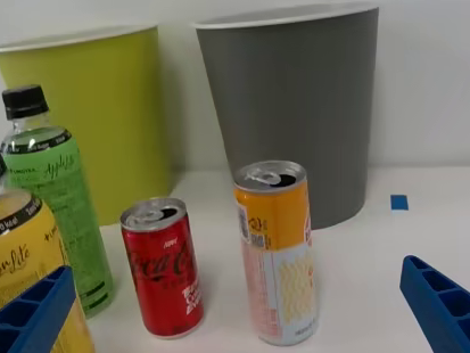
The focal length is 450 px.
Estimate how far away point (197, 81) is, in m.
0.646
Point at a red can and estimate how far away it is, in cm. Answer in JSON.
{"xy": [159, 246], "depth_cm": 32.6}
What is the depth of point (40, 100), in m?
0.355
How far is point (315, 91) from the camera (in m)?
0.432
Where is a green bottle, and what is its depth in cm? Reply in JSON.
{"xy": [40, 157], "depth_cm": 34.7}
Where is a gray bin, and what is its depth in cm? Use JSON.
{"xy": [311, 89], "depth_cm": 43.1}
